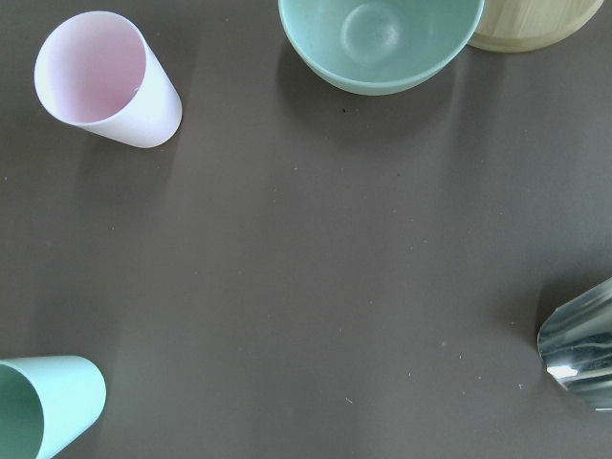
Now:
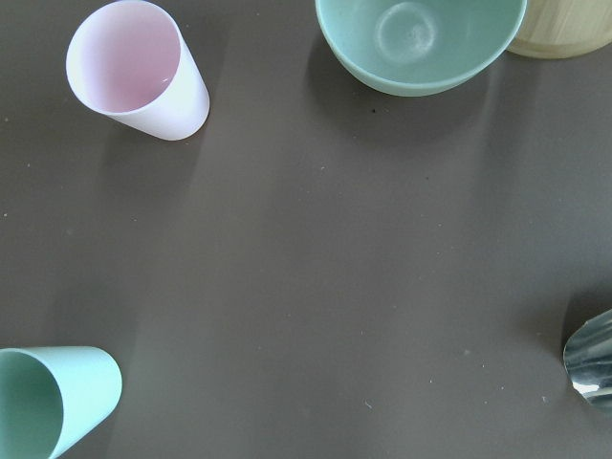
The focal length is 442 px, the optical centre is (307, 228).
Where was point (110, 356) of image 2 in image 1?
[93, 364]
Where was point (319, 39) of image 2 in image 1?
[286, 42]
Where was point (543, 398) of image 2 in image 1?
[520, 385]
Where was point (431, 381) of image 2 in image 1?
[410, 373]
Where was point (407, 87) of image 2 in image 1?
[372, 86]
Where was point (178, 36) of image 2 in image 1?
[143, 45]
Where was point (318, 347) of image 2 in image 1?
[299, 346]
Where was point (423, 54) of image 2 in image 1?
[389, 52]
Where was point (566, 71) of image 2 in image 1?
[530, 64]
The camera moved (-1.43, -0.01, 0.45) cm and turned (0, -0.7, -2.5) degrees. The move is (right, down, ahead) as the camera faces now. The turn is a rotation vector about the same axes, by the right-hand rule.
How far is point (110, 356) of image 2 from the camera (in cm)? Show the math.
In image 1: (93, 364)
Lens distortion: small
Without the rotation = (93, 364) rotated by (0, 0.7, 2.5) degrees = (94, 354)
Shift in x = 94 - 110 = -16 px
Pixels from centre = 94 - 307 = -213 px
Depth = (focal length * move right - pixels from centre * move ahead) / shift = (442 * (-1.43) - (-213) * 0.45) / (-16) = (-632.06 - (-95.85)) / (-16) = -536.21 / (-16) = 33.5 cm
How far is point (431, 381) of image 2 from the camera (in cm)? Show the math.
In image 1: (410, 373)
Lens distortion: small
Without the rotation = (410, 373) rotated by (0, 0.7, 2.5) degrees = (409, 378)
Shift in x = 409 - 431 = -22 px
Pixels from centre = 409 - 307 = 102 px
Depth = (focal length * move right - pixels from centre * move ahead) / shift = (442 * (-1.43) - 102 * 0.45) / (-22) = (-632.06 - 45.9) / (-22) = -677.96 / (-22) = 30.8 cm
